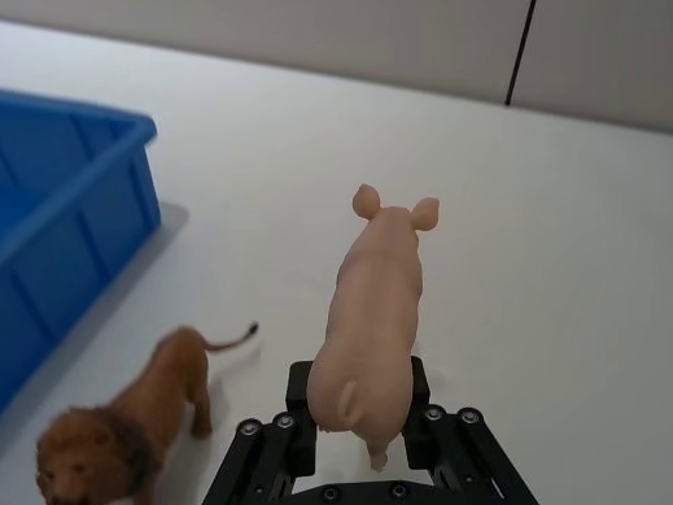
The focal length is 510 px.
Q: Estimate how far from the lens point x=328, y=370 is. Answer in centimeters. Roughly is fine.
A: 15 cm.
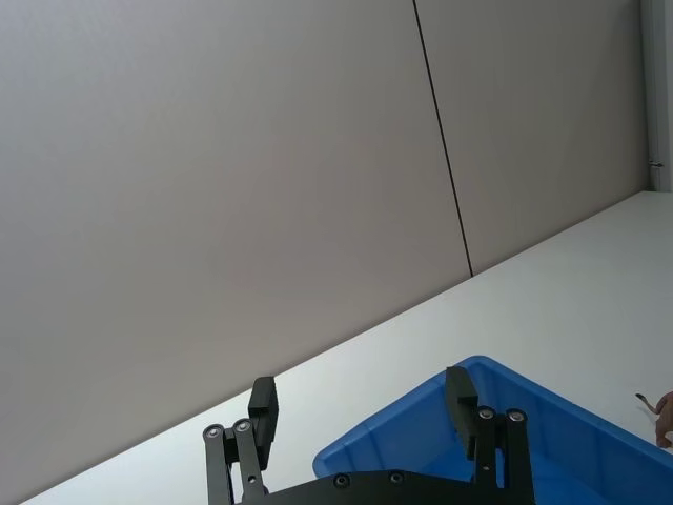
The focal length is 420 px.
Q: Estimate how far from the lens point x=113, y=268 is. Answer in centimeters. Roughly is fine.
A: 48 cm.
